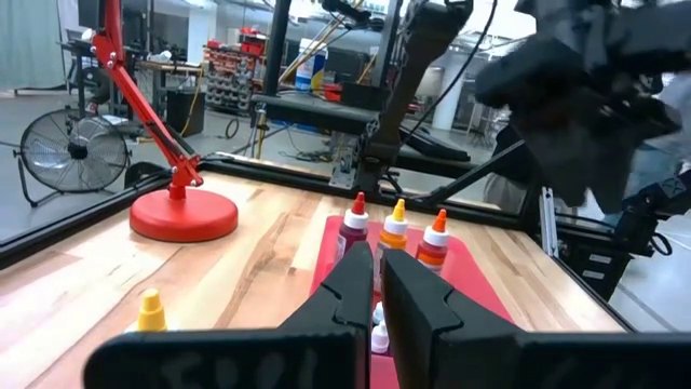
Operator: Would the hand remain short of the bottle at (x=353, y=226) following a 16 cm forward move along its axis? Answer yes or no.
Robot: Yes
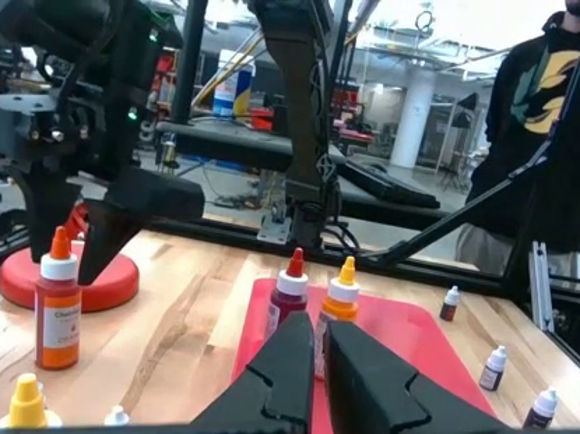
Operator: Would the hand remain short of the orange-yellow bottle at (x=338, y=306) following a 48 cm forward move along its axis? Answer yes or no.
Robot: No
